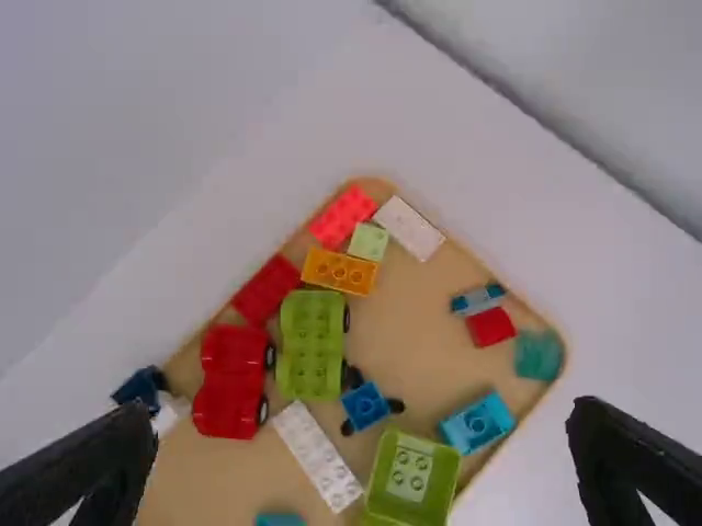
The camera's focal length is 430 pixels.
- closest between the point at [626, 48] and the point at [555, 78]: the point at [626, 48]
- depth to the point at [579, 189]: 42.4 centimeters
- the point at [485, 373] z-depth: 38.9 centimeters
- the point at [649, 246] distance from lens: 40.8 centimeters
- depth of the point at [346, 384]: 38.2 centimeters
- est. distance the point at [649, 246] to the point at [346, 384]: 31.8 centimeters
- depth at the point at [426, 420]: 38.4 centimeters
